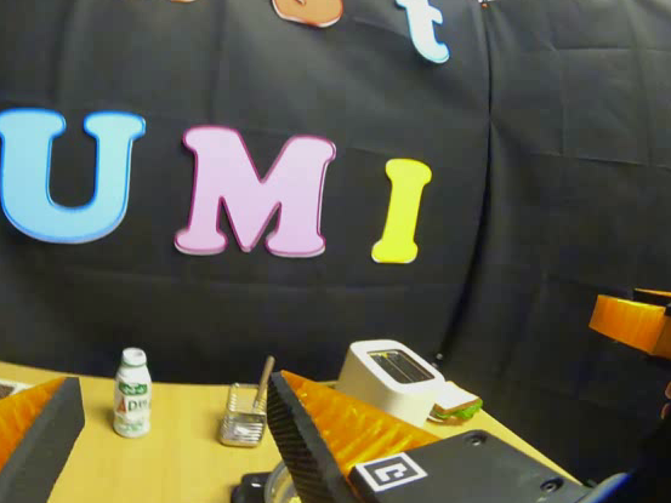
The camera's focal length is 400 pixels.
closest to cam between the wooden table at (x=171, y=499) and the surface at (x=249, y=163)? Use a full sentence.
In the depth comparison of the wooden table at (x=171, y=499) and the surface at (x=249, y=163), the closer one is the wooden table at (x=171, y=499).
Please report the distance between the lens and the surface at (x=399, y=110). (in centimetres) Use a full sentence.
The surface at (x=399, y=110) has a depth from the camera of 96.7 centimetres.
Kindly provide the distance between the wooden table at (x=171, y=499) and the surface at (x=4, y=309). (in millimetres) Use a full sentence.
The distance from the wooden table at (x=171, y=499) to the surface at (x=4, y=309) is 607 millimetres.
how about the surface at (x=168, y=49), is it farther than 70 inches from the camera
no
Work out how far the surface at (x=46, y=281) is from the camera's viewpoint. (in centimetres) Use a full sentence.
Seen from the camera, the surface at (x=46, y=281) lies at a depth of 67.6 centimetres.
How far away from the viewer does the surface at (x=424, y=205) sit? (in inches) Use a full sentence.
From where the picture was taken, the surface at (x=424, y=205) is about 41.6 inches away.
